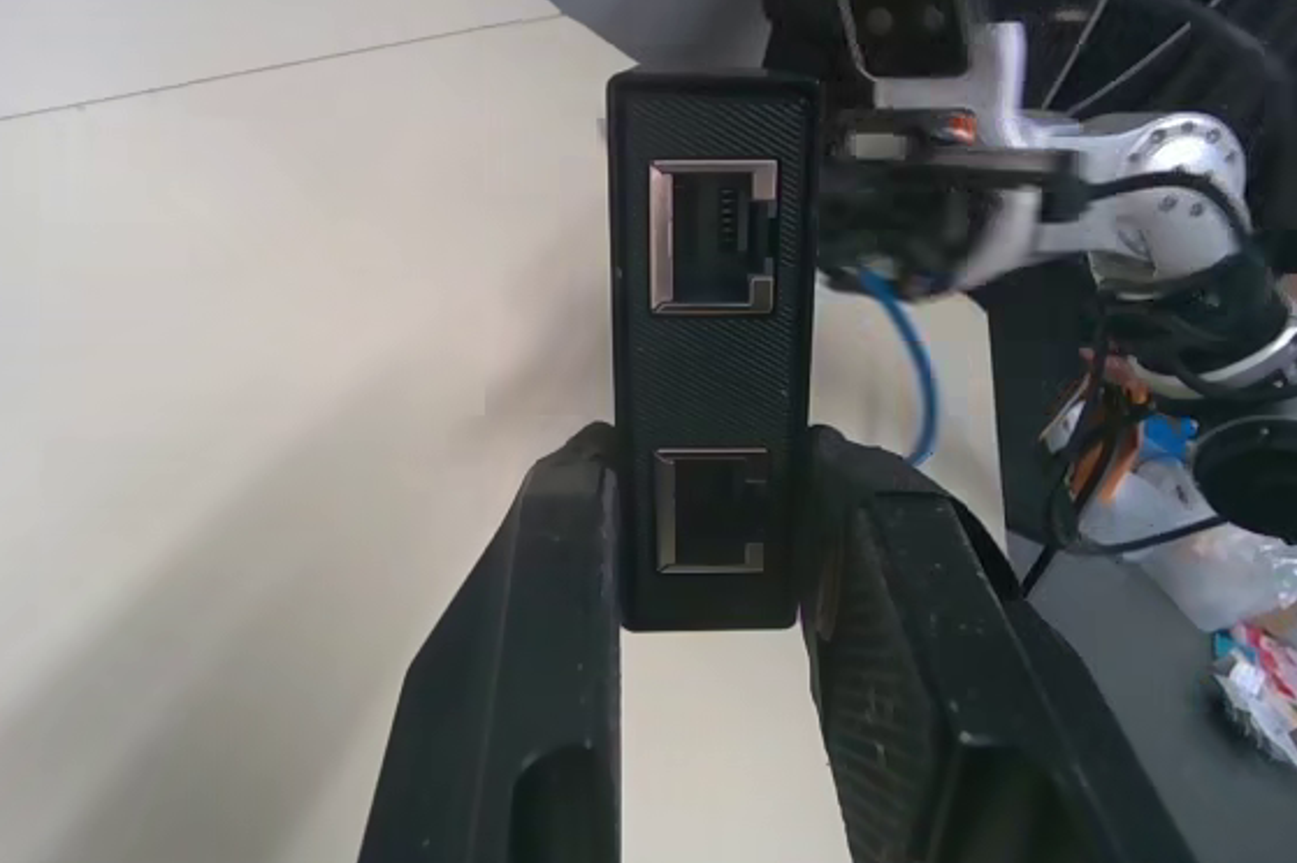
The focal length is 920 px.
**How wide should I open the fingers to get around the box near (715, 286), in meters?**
Best guess: 0.020 meters.

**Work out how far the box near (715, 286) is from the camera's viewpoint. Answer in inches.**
The depth is 3.5 inches.

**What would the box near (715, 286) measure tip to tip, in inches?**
I make the box near (715, 286) about 2.2 inches.

